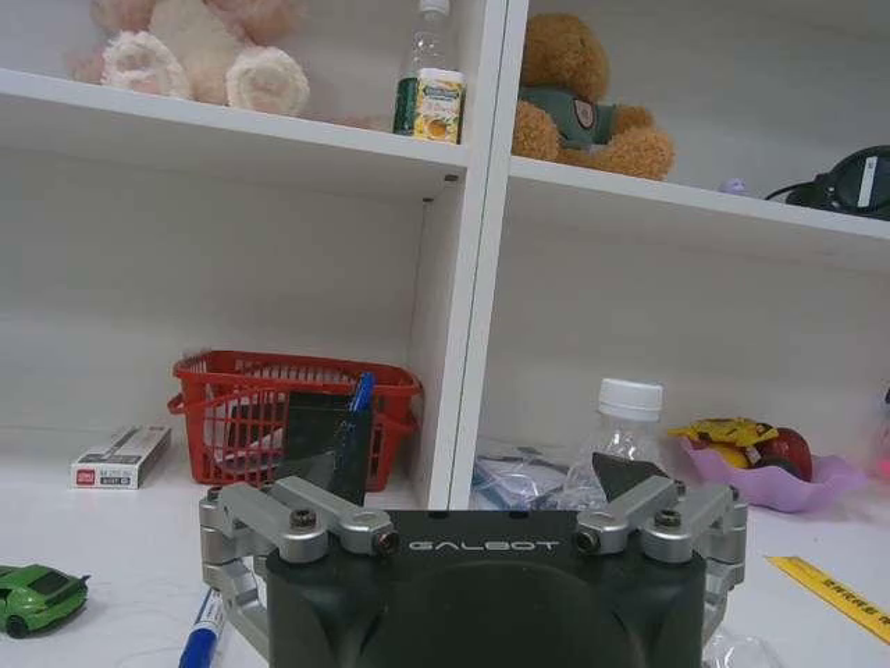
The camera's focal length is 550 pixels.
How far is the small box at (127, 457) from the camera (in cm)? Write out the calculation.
Real size ~ 7.7 cm
Edge pixels: (78, 457), (160, 457)
Apparent size = 160 - 78 = 82 px
Distance from the camera = focal length * real size / apparent size = 550 * 7.7 / 82 = 51.6 cm
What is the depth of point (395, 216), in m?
0.70
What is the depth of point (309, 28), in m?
0.66
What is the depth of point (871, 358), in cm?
85.8
